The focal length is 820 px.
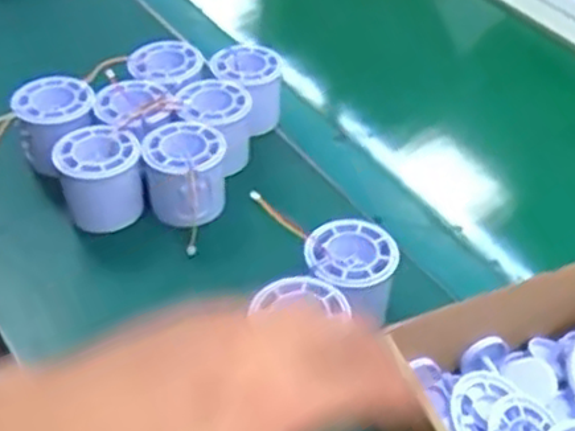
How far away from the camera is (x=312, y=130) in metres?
0.673

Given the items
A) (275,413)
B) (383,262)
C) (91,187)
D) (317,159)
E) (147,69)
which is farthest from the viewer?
(317,159)

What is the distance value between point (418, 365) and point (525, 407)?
0.063 m

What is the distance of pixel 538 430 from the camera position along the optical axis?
0.443m

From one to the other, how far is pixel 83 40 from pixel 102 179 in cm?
28.2

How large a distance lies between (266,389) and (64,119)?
0.353 m

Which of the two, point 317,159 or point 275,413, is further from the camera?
point 317,159

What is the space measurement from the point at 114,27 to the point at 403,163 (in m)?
1.623

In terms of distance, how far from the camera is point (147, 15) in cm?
81.8

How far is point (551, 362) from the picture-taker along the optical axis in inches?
19.13

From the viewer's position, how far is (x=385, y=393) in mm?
307

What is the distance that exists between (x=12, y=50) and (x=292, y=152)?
26.1 cm

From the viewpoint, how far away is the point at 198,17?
0.843 m

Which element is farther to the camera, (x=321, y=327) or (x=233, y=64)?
(x=233, y=64)

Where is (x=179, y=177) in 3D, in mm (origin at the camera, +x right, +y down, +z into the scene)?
(-71, -25, 548)

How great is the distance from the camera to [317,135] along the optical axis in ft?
2.216

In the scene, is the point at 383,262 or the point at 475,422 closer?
the point at 475,422

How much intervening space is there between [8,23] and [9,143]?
0.660ft

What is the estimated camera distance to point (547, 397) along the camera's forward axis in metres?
0.461

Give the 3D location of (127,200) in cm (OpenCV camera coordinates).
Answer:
(-10.7, -1.0, 56.7)

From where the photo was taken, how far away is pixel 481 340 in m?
0.473

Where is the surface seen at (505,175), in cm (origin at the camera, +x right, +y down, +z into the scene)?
(62.8, -11.6, 233.3)

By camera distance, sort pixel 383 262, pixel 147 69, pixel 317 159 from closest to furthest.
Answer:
pixel 383 262 < pixel 147 69 < pixel 317 159
